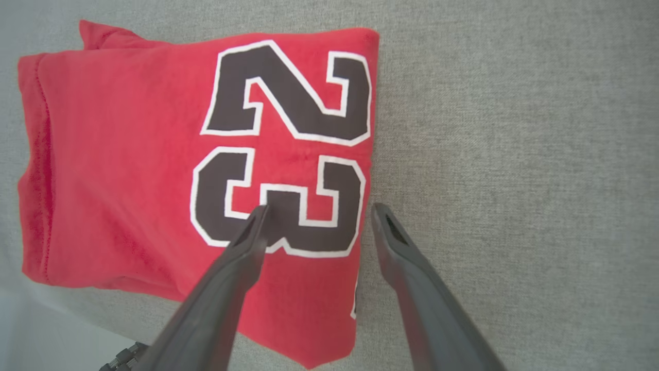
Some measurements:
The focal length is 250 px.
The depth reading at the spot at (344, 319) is 5 in.
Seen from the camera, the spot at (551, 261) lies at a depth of 5 in.
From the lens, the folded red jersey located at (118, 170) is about 5 in away.
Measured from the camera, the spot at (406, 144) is 5 in away.
